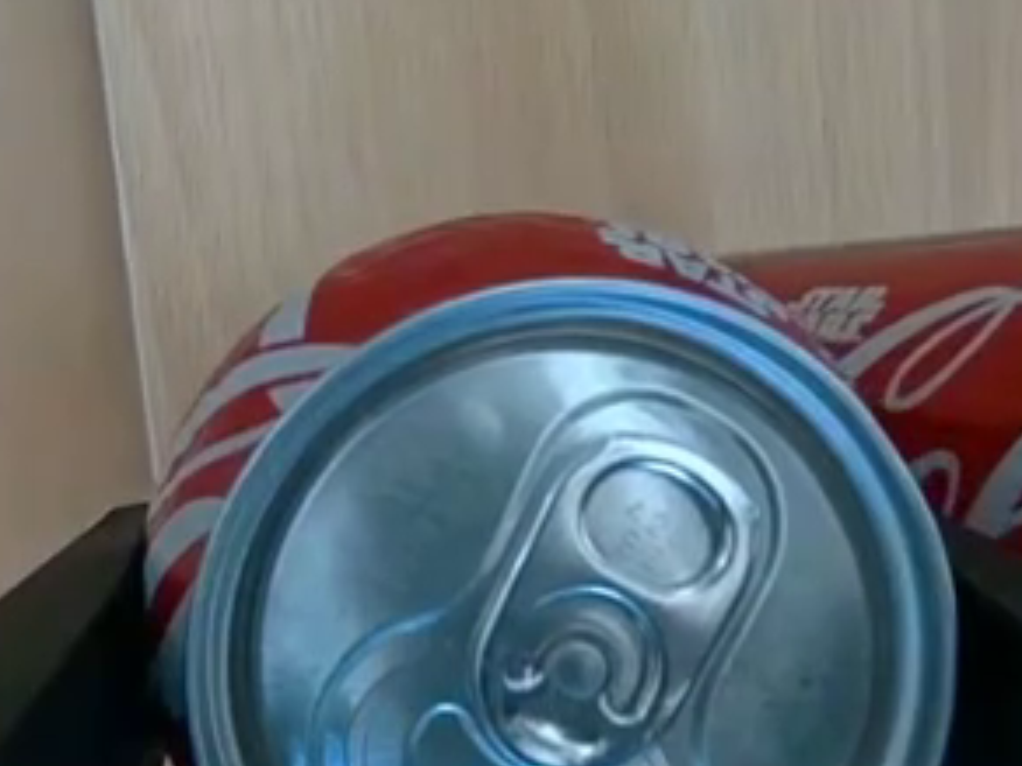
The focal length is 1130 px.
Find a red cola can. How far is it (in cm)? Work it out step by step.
Pixel: (547, 564)
Edge pixels: (155, 613), (950, 613)
Apparent size = 950 - 155 = 795 px
Actual size ~ 6.0 cm
Distance = focal length * actual size / apparent size = 1130 * 6.0 / 795 = 8.5 cm
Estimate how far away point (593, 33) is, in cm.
21.1
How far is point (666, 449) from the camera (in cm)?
8.1
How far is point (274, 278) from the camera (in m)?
0.20
